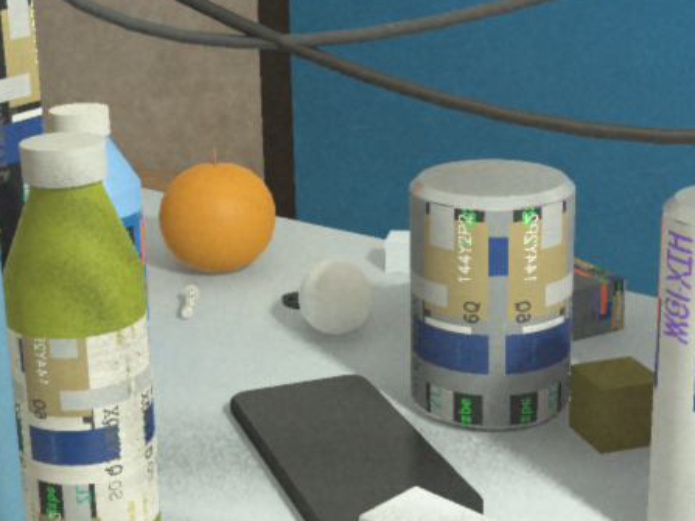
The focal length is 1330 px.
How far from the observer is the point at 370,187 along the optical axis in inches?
47.47

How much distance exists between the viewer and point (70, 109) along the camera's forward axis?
0.669 meters

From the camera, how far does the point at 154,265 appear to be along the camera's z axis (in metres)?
0.842

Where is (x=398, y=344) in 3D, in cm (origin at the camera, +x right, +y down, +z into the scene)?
(2.7, 4.4, 70.8)

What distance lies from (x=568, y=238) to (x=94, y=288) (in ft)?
0.747

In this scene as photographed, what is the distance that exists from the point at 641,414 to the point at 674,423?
101 millimetres

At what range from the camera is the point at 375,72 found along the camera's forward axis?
36.1 centimetres

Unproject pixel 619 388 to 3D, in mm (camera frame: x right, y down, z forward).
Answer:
(116, 54, 576)

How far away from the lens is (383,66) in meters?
1.161

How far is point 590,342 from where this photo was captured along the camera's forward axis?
705mm

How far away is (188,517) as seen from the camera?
53.6 cm

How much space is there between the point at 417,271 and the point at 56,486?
0.648 ft

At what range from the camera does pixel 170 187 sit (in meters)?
0.810

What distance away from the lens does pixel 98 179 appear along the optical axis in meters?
0.463

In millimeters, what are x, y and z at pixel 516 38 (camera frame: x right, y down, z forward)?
(136, -178, 1070)
